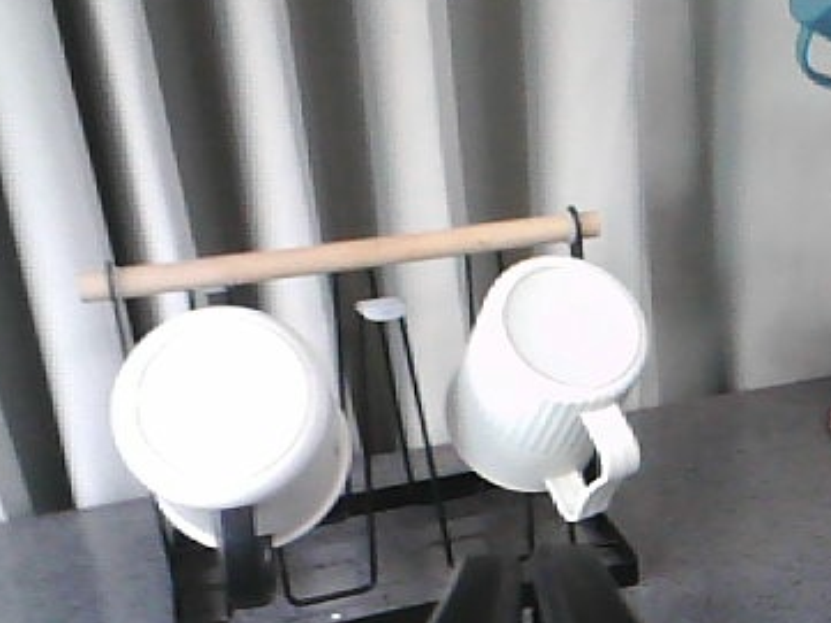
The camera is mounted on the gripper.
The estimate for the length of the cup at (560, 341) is 4 inches.
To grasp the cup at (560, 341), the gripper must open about 3 inches.
